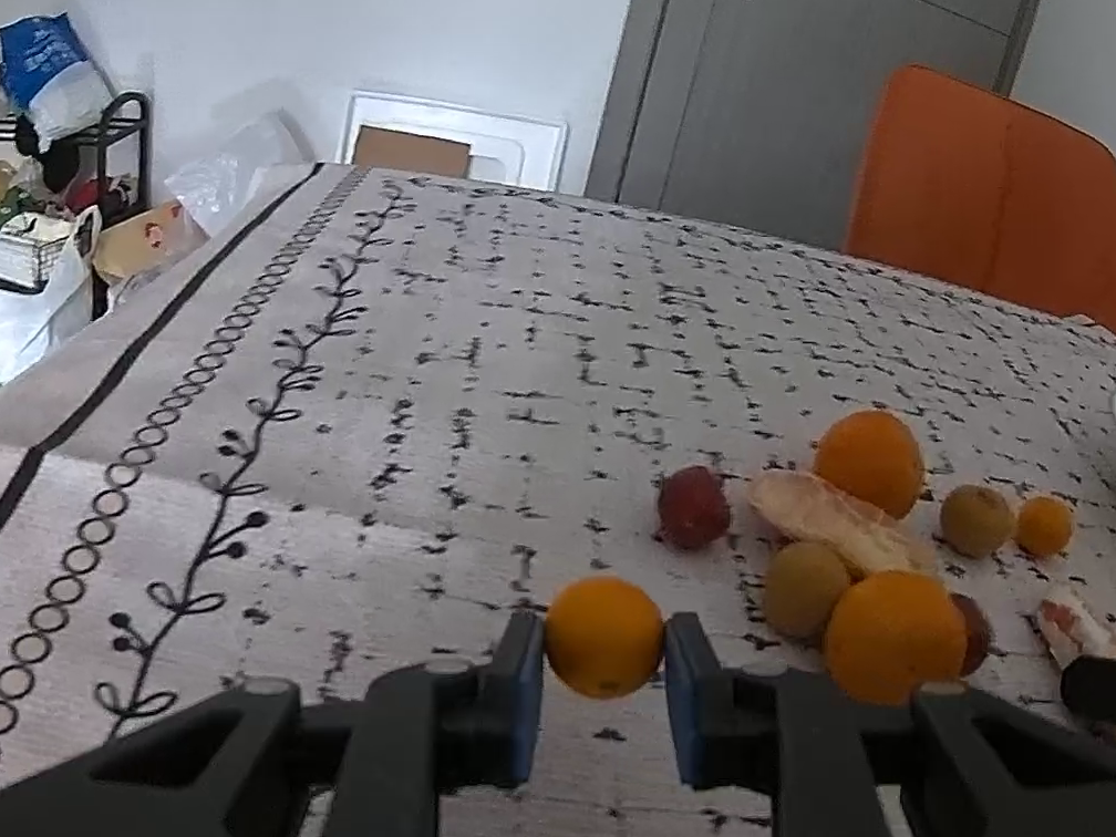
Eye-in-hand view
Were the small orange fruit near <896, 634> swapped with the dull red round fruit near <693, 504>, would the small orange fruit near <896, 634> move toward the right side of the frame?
No
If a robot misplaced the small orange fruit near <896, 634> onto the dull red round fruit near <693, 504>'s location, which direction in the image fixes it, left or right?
Right
